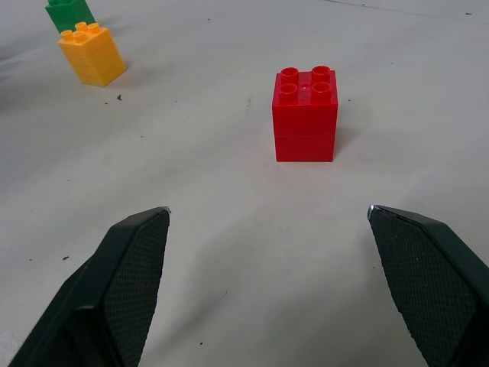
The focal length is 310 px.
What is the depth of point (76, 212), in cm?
15.5
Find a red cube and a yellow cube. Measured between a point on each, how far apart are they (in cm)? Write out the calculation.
Red cube: at (304, 106), depth: about 13.6 cm
Yellow cube: at (89, 49), depth: about 23.3 cm
Difference across the image: about 16.2 cm
Depth difference = 23.3 - 13.6 = 9.7 cm
Distance = sqrt(difference across the image^2 + depth difference^2) = sqrt(16.2^2 + 9.7^2) = 18.9 cm
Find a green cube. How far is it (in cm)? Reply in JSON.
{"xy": [66, 13], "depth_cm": 30.5}
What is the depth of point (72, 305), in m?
0.057
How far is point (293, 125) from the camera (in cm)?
14.4
